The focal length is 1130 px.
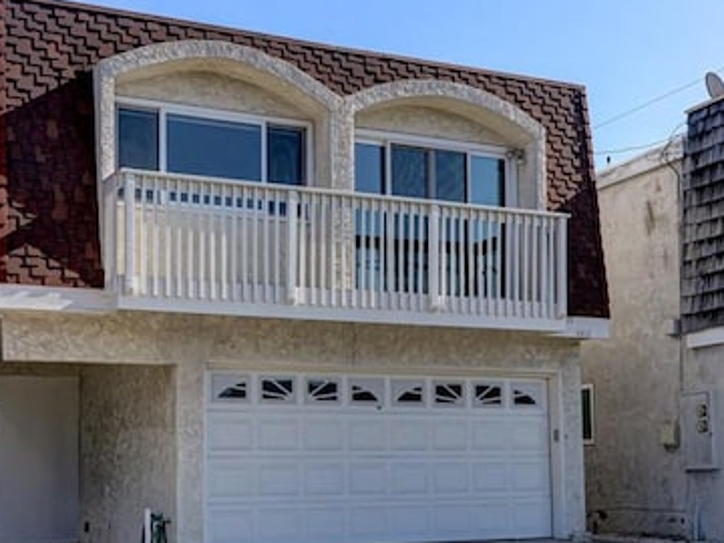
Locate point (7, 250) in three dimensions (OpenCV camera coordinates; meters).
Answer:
(-3.54, -0.21, 11.21)

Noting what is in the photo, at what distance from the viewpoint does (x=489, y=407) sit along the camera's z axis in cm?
1447

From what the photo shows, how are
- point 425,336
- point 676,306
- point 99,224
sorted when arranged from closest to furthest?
1. point 99,224
2. point 425,336
3. point 676,306

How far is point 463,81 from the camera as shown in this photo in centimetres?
1430

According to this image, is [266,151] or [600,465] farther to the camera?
[600,465]

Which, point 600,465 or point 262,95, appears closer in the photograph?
point 262,95

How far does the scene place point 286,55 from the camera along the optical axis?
43.2ft

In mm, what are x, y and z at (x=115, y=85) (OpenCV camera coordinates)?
(-2684, -2027, 12292)

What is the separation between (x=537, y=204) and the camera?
14.5 meters

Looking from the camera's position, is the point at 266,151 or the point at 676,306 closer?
the point at 266,151

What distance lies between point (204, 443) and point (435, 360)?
3.12m

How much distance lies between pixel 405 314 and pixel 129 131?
368 cm

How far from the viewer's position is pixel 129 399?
14110mm

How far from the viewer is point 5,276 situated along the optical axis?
36.4 ft

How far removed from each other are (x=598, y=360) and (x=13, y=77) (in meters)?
10.4

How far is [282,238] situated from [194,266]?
106 centimetres

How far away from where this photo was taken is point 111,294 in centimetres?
1144

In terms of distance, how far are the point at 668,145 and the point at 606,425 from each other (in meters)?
4.44

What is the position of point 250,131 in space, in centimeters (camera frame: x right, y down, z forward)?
(-131, -164, 1327)

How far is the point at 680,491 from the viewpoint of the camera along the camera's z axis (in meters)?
16.2

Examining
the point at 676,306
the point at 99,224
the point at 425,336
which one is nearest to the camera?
the point at 99,224

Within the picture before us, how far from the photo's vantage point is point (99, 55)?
1226cm

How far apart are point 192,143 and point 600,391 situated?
27.8 feet
